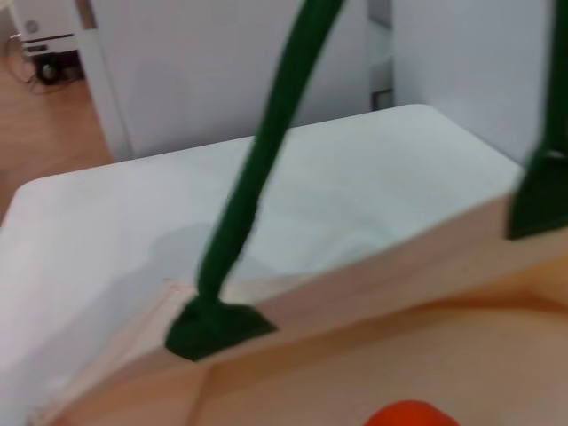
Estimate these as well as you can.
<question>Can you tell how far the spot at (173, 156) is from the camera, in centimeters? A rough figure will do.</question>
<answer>Its depth is about 71 centimeters.</answer>
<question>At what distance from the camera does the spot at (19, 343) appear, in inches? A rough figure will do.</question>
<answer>Around 17 inches.</answer>
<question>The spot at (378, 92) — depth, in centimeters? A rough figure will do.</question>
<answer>About 85 centimeters from the camera.</answer>
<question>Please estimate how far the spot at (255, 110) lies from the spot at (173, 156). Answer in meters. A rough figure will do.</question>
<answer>Around 0.14 meters.</answer>
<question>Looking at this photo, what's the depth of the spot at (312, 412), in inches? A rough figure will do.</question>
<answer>12 inches from the camera.</answer>
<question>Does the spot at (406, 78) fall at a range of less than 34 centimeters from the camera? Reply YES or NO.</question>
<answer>NO</answer>
